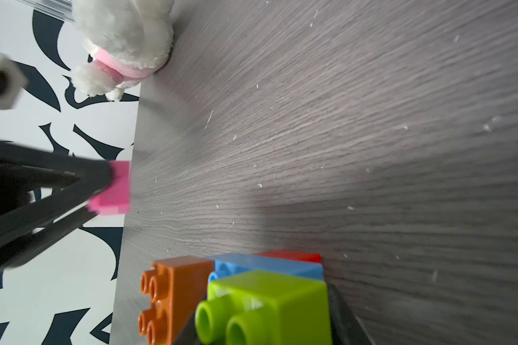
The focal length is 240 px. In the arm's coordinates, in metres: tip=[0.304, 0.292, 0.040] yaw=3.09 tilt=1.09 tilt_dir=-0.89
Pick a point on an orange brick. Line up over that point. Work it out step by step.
Orange brick: at (174, 297)
Spot straight below the gripper: (323, 286)
Gap right in the picture ≈ -0.022 m
Gap up in the picture ≈ -0.001 m
Picture right, in the arm's axes = (cos(yaw), sin(yaw)) = (cos(3.09), sin(3.09)) = (-0.999, 0.052)
Picture up, in the arm's axes = (-sin(yaw), cos(yaw)) = (-0.052, -0.999)
Move = gap right × picture right + gap up × picture up = -0.022 × (-0.999, 0.052) + (-0.001) × (-0.052, -0.999) = (0.022, 0.000) m
Target = tip + move = (0.304, 0.292) + (0.022, 0.000) = (0.326, 0.292) m
Distance to move = √(0.022² + 0.000²) = 0.022 m
Lined up to begin with (within 0.02 m)? 0.022 ≥ 0.02, so no
